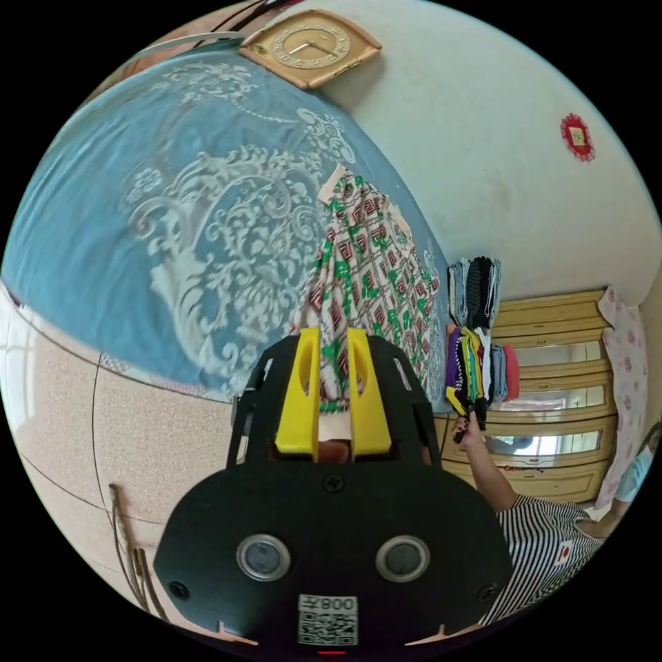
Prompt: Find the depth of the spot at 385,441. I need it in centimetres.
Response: 6.3 centimetres

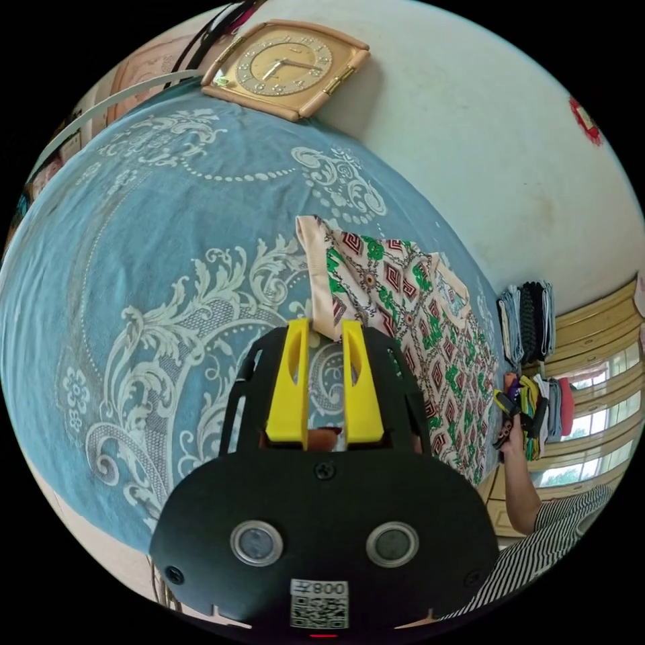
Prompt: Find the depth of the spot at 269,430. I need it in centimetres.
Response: 6.2 centimetres

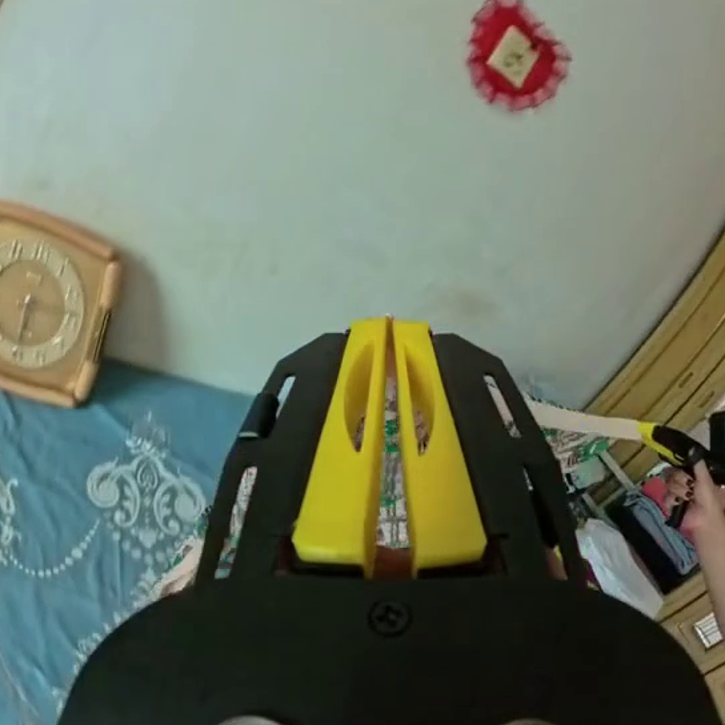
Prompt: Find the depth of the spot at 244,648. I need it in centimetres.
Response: 4.6 centimetres

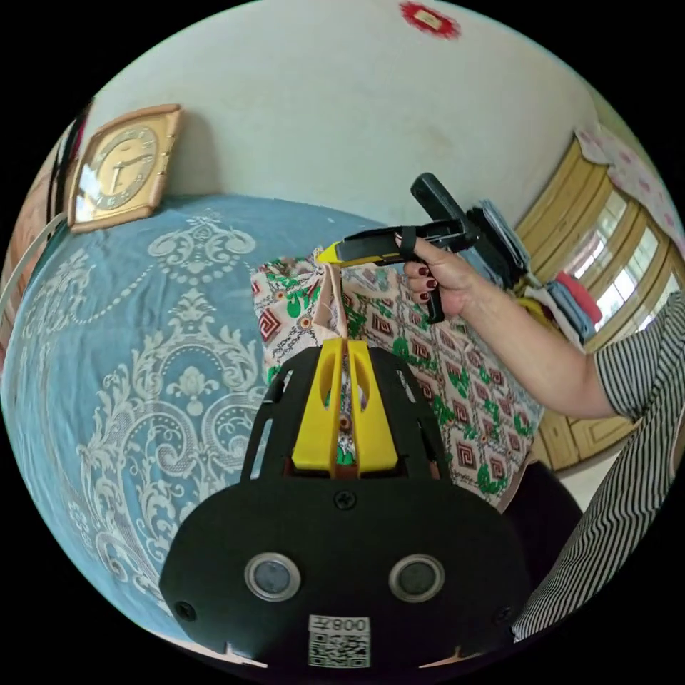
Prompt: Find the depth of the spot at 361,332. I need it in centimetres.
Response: 30.8 centimetres

